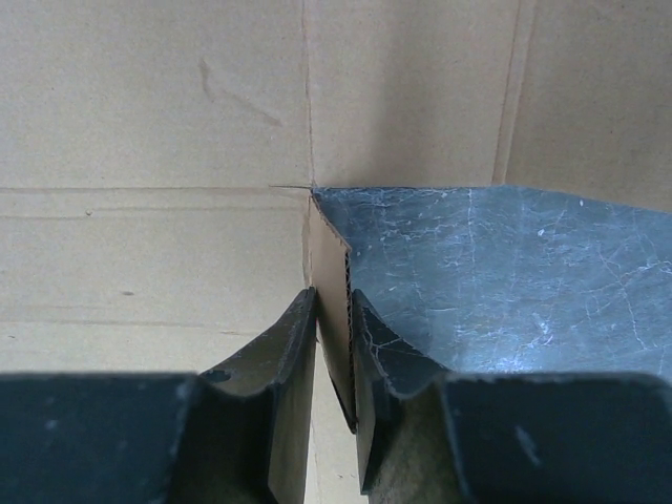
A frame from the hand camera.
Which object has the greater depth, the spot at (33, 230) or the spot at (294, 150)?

The spot at (33, 230).

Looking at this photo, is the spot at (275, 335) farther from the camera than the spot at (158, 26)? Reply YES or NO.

NO.

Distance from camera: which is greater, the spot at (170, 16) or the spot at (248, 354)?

The spot at (170, 16).

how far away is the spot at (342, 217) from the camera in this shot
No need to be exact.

15 centimetres.

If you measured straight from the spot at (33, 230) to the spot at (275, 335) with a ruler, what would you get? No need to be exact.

12 centimetres.

